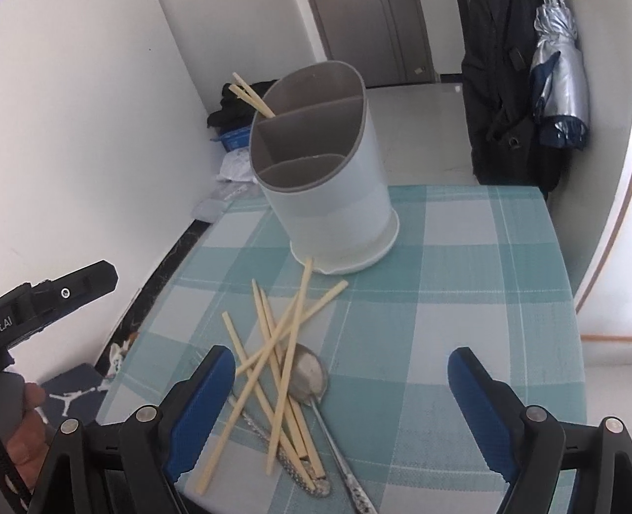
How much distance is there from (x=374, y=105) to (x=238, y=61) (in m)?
0.956

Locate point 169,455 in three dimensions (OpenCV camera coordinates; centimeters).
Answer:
(-3.8, 4.9, 5.8)

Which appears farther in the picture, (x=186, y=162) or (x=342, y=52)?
(x=342, y=52)

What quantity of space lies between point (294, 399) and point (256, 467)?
6.1 centimetres

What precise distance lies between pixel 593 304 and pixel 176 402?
0.534 metres

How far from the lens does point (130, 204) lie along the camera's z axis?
975 mm

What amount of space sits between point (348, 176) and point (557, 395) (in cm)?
22.0

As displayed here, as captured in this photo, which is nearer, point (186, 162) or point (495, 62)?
point (495, 62)

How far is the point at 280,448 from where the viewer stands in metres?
0.182

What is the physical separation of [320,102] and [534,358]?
281 mm

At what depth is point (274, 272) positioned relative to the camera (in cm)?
32.4

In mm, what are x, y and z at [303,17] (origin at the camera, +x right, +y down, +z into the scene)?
(-147, -1912, 1885)

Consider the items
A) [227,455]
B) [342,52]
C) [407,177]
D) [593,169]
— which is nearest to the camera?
[227,455]

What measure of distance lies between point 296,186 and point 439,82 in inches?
93.74

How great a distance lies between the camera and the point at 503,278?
0.731ft

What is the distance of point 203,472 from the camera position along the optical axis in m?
0.182

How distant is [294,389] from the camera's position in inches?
8.36

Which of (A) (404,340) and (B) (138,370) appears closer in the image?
(A) (404,340)

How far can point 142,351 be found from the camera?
29.6 cm

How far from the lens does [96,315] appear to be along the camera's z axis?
0.859 m

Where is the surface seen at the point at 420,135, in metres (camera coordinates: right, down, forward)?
(0.510, -0.612, 1.368)

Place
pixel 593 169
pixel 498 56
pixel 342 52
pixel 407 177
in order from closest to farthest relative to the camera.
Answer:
pixel 593 169 → pixel 498 56 → pixel 407 177 → pixel 342 52

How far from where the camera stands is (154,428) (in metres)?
0.064
